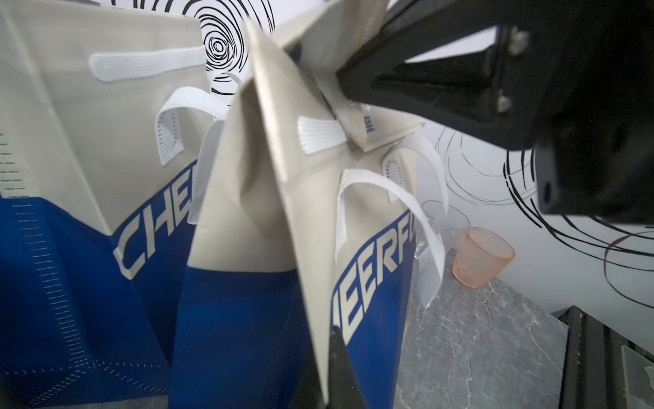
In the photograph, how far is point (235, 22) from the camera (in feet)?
1.684

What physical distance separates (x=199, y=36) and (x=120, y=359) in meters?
0.229

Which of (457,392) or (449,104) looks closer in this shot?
(449,104)

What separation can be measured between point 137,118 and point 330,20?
10.2 centimetres

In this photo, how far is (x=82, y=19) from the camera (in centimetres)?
8.1

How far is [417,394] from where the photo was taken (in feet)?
0.831

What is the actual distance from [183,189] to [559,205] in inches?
7.79

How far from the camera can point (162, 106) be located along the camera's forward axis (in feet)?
0.409

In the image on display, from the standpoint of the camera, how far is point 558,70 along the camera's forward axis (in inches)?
2.39

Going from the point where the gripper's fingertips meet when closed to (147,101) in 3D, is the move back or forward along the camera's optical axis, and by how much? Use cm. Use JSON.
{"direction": "forward", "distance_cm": 1.9}

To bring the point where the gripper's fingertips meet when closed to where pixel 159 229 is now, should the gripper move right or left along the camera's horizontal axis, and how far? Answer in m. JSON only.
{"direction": "left", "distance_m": 0.104}

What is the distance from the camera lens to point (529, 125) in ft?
0.256

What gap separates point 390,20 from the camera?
0.081 metres

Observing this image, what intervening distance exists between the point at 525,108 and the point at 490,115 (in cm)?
1.3

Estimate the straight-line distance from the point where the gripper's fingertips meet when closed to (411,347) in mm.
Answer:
258

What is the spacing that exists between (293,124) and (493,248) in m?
0.448

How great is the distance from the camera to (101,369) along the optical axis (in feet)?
0.583

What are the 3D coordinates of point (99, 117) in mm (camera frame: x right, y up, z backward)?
(-92, 34, -94)

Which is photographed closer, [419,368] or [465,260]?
[419,368]

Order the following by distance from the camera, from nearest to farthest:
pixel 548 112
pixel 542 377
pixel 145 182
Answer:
pixel 548 112
pixel 145 182
pixel 542 377

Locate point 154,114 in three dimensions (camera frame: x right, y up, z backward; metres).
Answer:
(-0.090, 0.046, -0.120)

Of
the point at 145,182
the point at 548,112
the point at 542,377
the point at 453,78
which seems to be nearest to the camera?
the point at 548,112

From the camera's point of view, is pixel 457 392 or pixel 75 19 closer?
pixel 75 19

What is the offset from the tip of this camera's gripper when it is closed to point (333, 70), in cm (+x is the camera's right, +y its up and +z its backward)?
(0.4, 10.5, -0.1)

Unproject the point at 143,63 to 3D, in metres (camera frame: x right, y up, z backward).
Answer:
(-0.086, 0.063, -0.108)

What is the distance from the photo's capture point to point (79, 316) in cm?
15.0
